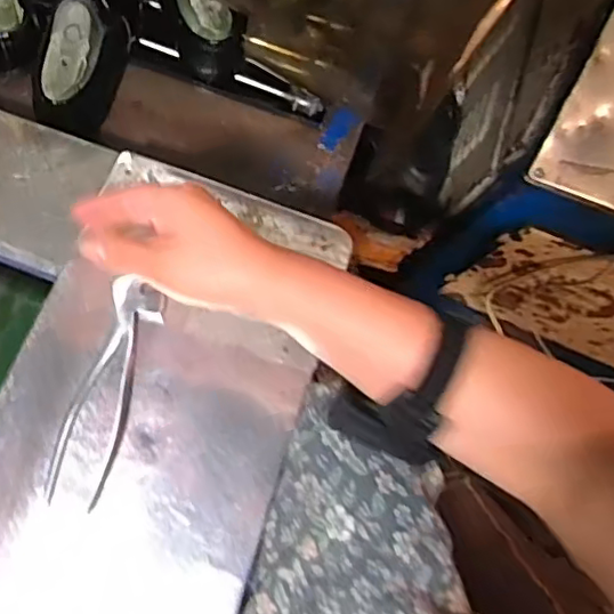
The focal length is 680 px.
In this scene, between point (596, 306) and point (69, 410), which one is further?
point (596, 306)

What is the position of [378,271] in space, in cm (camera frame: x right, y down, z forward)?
(11.6, -7.3, 123.1)

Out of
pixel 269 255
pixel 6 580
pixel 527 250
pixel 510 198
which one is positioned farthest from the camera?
pixel 527 250

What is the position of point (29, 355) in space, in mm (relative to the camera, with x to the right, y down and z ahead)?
(-221, 37, 525)

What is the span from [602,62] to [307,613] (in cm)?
62.7

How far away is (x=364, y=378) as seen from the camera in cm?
44.2

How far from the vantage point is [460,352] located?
428 millimetres

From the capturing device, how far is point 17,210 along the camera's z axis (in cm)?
56.3

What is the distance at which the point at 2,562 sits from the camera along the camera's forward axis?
0.496 metres

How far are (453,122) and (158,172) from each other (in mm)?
660

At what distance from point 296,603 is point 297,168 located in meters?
0.391

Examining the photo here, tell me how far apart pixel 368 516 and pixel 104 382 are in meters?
0.214

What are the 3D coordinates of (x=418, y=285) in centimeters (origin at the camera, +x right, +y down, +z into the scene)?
(17.9, -4.7, 121.3)

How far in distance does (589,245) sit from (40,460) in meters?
0.683

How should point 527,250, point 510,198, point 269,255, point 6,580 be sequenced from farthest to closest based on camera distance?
point 527,250 → point 510,198 → point 6,580 → point 269,255

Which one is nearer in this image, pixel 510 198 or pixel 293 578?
pixel 293 578

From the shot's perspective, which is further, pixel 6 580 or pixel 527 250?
pixel 527 250

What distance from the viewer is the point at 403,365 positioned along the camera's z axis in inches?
16.82

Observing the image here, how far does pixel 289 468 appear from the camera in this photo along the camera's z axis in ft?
1.770

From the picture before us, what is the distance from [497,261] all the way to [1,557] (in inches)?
29.23

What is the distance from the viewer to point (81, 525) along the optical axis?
0.514 meters

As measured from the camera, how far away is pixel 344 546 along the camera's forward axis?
1.630 ft

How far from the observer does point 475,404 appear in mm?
425
